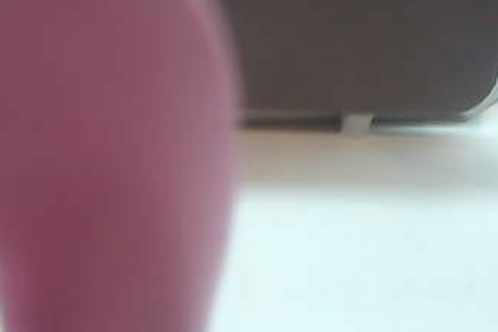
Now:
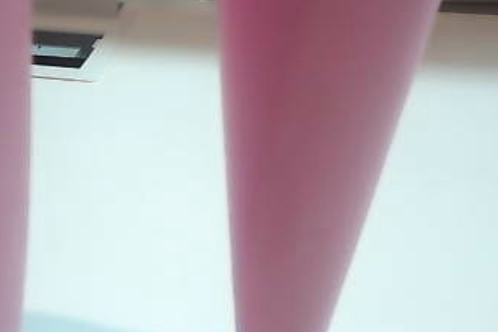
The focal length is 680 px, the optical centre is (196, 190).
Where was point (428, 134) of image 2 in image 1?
[245, 260]
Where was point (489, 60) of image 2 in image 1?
[299, 179]
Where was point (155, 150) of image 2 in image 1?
out of view
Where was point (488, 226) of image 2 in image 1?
out of view
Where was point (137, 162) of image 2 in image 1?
out of view
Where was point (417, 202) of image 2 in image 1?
out of view
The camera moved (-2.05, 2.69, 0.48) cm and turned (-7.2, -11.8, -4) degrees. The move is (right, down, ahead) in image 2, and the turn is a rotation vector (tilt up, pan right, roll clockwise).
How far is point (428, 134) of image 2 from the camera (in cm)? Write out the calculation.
Same point in image 1: (245, 260)
Lens distortion: small
Corrected for the turn = (245, 260) rotated by (7.2, 11.8, 4) degrees = (387, 183)
Disparity in y = 183 − 134 = 49 px
Pixels from centre = 183 − 190 = -7 px
Depth = (focal length × move down − pixels from centre × move ahead) ÷ disparity = (680 × 2.69 − (-7) × 0.48) ÷ 49 = (1829.2 − (-3.36)) ÷ 49 = 1832.56 ÷ 49 = 37.4 cm
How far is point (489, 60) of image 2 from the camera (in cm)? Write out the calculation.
Same point in image 1: (299, 179)
Lens distortion: small
Corrected for the turn = (299, 179) rotated by (7.2, 11.8, 4) degrees = (455, 102)
Disparity in y = 102 − 60 = 42 px
Pixels from centre = 102 − 190 = -88 px
Depth = (focal length × move down − pixels from centre × move ahead) ÷ disparity = (680 × 2.69 − (-88) × 0.48) ÷ 42 = (1829.2 − (-42.24)) ÷ 42 = 1871.44 ÷ 42 = 44.6 cm
